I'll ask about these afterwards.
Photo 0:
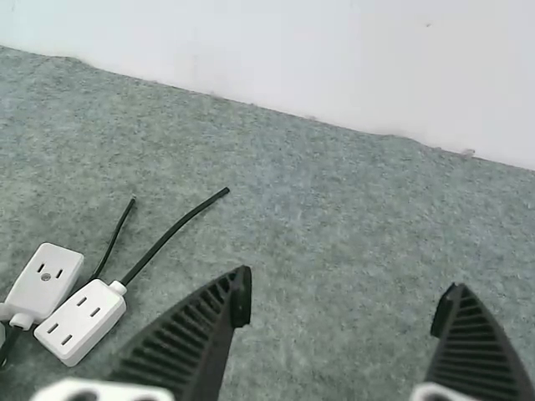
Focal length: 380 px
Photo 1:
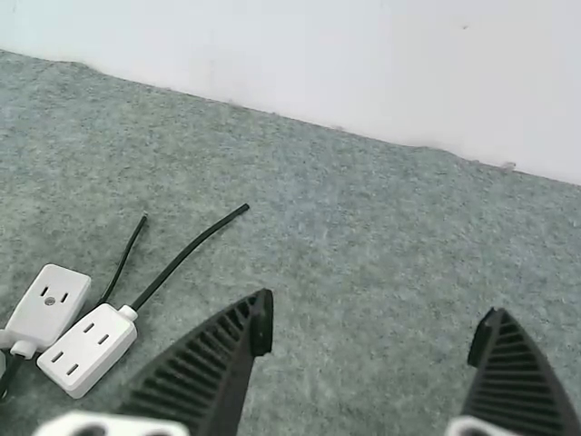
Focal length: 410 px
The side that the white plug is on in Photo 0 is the left.
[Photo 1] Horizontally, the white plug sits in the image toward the left.
